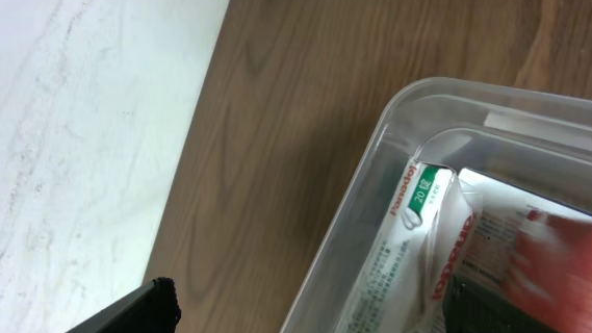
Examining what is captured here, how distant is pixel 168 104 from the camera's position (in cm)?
39.3

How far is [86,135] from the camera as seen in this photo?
0.340 meters

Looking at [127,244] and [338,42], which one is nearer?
[338,42]

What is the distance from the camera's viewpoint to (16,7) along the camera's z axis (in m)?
0.285

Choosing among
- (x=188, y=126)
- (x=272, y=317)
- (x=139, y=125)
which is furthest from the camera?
(x=188, y=126)

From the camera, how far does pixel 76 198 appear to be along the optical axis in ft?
1.129

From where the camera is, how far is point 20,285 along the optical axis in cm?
32.4

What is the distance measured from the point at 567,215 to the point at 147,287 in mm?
147

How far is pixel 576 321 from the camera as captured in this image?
108mm

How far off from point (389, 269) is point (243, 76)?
29.3cm

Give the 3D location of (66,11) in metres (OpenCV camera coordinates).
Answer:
(-0.207, -0.139, 0.308)

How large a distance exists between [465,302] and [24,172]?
0.369 m

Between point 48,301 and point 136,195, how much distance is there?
13.5cm

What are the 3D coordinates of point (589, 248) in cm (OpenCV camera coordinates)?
(10.0, 2.8, 11.2)

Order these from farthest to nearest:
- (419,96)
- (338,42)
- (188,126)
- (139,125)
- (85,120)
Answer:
(188,126) → (139,125) → (85,120) → (338,42) → (419,96)

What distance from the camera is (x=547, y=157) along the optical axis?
0.179 m

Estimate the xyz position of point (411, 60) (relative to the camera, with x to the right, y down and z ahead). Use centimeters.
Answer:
(8.5, -7.8, 24.8)

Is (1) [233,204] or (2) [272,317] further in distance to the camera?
(1) [233,204]

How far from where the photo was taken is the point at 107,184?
1.192 ft

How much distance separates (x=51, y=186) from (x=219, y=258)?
6.89 inches

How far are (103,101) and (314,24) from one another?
224 mm

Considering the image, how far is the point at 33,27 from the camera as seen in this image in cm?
29.5

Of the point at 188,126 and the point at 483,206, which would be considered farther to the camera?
the point at 188,126
